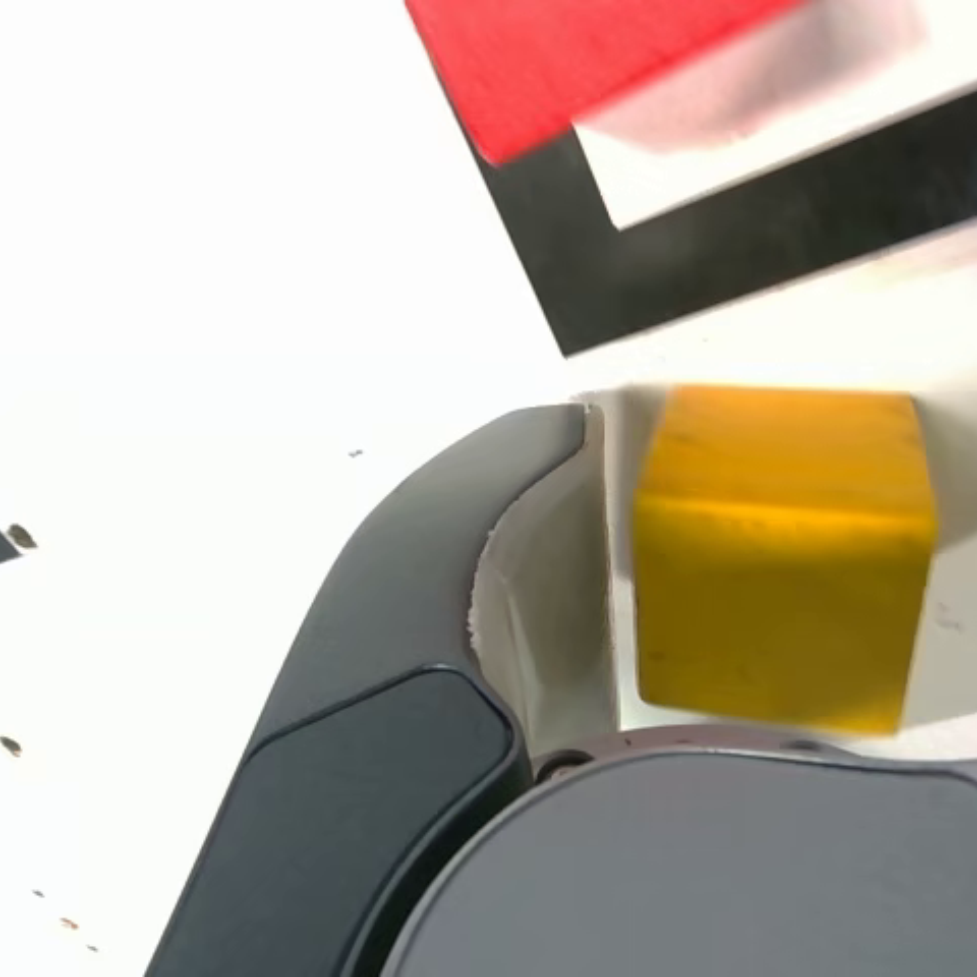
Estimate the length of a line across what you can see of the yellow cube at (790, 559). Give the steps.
True span ≈ 3.9 cm
Edges: (633, 553), (926, 565)
Span in pixels = √((926 - 633)² + (565 - 553)²) = 293 px
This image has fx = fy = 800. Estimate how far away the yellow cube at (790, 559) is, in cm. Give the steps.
Distance = focal length · true span / span in pixels = 800 · 3.9 / 293 = 10.6 cm
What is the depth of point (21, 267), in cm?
16.5
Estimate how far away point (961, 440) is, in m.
0.136
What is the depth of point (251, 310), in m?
0.157
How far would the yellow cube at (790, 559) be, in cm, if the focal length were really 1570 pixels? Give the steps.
Distance = focal length · true span / span in pixels = 1570 · 3.9 / 293 = 20.9 cm
